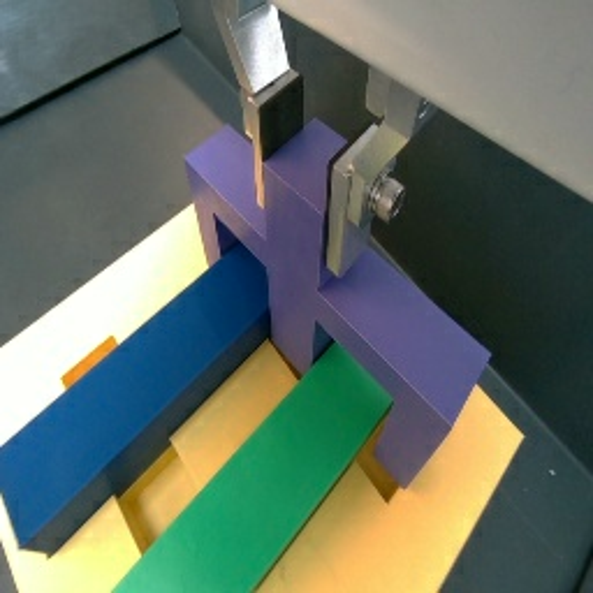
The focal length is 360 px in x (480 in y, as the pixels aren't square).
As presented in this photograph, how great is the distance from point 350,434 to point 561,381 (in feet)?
0.57

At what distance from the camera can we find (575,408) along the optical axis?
0.805 feet

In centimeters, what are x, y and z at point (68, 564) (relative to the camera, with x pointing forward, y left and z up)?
(16.8, 10.4, -9.5)

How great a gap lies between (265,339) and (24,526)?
0.13 m

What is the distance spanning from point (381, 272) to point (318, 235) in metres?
0.04

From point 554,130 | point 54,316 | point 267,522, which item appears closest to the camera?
point 554,130

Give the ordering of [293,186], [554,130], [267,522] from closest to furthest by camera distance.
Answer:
[554,130], [293,186], [267,522]

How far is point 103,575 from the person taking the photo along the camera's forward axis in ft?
0.55

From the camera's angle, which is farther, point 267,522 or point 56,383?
point 56,383

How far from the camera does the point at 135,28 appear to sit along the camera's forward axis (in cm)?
41.0

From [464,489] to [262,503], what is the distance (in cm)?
11.1

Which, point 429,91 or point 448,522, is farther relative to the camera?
point 448,522

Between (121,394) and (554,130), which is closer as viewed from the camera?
(554,130)

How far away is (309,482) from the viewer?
0.16 meters

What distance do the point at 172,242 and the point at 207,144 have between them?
7.2 centimetres

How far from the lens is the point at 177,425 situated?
19.5cm

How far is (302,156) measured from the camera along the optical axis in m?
0.14

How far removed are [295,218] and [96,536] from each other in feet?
0.49

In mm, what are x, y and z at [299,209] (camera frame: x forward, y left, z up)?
(131, -4, 23)

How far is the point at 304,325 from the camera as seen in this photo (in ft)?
0.57

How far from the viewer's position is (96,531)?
0.17 m

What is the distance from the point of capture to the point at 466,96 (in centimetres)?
6.7

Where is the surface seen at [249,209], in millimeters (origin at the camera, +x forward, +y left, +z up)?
(172, 19, 31)
